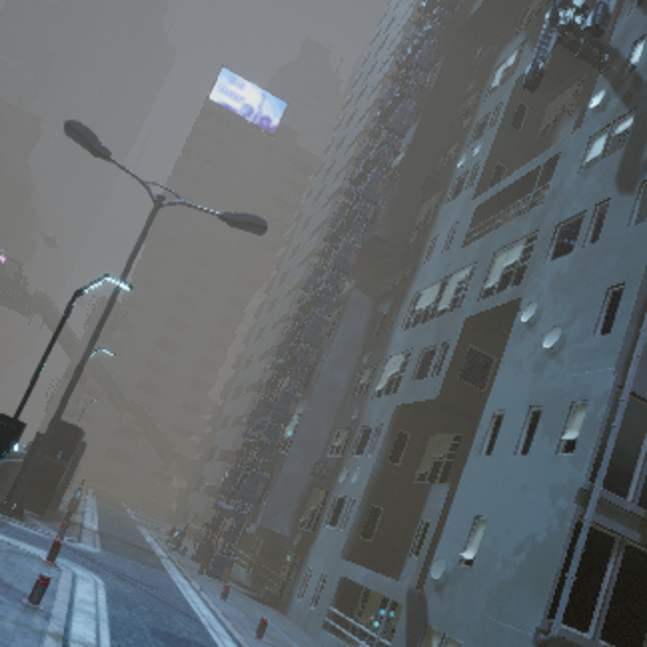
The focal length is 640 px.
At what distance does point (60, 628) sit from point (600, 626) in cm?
1076

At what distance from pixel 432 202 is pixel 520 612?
22010 millimetres

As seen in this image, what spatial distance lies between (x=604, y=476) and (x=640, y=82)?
11960mm

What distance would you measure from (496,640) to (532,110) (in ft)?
74.1

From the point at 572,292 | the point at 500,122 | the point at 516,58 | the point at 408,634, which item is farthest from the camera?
the point at 516,58

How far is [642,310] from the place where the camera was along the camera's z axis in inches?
594

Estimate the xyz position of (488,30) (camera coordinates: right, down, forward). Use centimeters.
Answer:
(810, -1439, 3527)

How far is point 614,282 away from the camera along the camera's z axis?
1611 centimetres

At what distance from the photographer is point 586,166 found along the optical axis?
20402mm

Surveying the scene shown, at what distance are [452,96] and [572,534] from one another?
27.2 m

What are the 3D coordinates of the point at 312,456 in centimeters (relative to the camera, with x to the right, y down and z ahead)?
(-56, 621, 2880)

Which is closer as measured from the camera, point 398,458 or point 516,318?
point 516,318

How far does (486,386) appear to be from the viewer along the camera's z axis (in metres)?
22.2

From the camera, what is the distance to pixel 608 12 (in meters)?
18.5

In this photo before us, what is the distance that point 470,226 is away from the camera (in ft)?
85.4

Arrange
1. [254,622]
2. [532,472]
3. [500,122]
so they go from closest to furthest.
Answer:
[532,472] → [254,622] → [500,122]

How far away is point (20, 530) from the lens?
18.6 meters

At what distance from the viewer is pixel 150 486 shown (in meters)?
73.0

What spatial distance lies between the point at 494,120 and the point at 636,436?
18561 millimetres

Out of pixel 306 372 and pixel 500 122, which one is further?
pixel 306 372

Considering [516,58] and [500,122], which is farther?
[516,58]

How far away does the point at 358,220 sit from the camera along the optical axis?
3368 centimetres

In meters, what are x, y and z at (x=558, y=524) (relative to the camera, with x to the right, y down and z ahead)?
(4.94, 4.33, 13.57)
